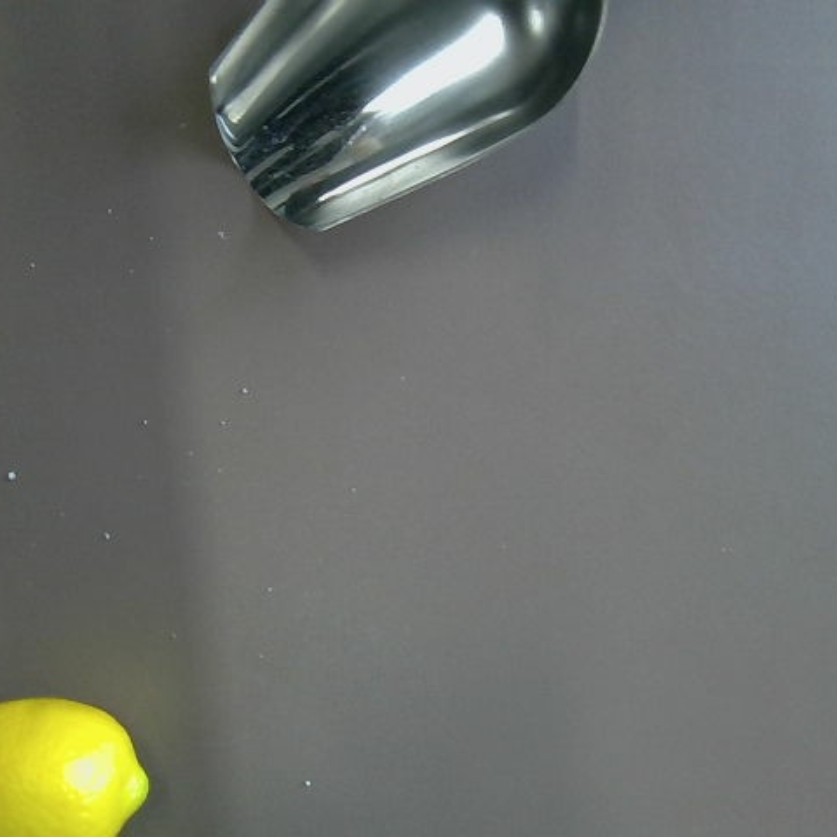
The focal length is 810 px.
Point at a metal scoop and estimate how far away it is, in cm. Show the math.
Location: (351, 103)
Edge pixels: (215, 115), (539, 115)
Size in pixels = 539 − 215 = 324 px
True size ≈ 11.9 cm
Distance = focal length × true size / size in pixels = 810 × 11.9 / 324 = 29.8 cm
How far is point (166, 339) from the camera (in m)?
0.328
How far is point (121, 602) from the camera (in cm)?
34.6
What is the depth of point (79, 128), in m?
0.312
